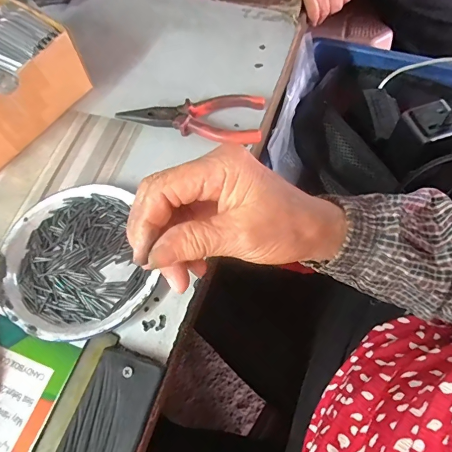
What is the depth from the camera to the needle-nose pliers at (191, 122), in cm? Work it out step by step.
Edges: (114, 116), (259, 130)
True size across the line of sight ≈ 14.6 cm
Size in the image = √((259 − 114)² + (130 − 116)²) = 146 px
Focal length ≈ 380 px
Distance = focal length × true size / size in the image = 380 × 14.6 / 146 = 38.0 cm
